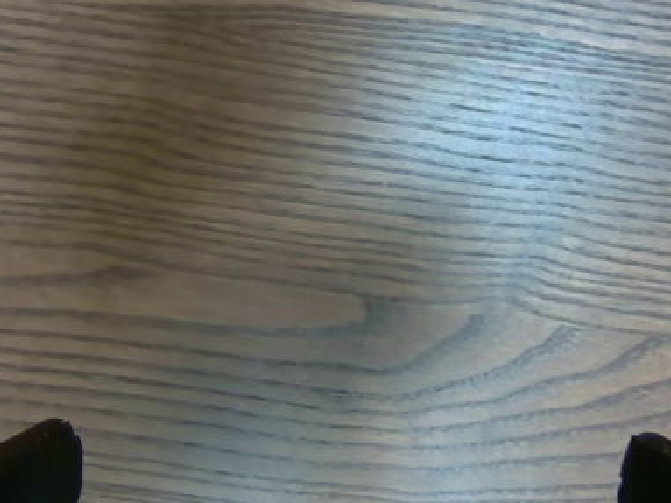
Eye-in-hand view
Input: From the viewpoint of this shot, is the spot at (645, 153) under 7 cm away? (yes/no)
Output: No
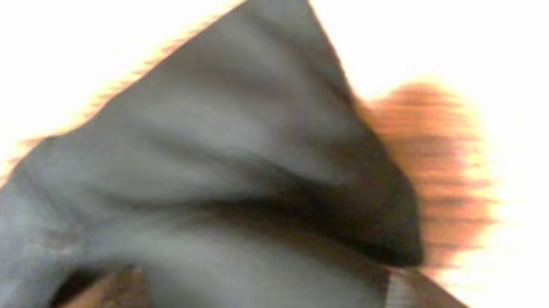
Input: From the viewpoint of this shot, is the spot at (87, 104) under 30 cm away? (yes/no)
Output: Yes
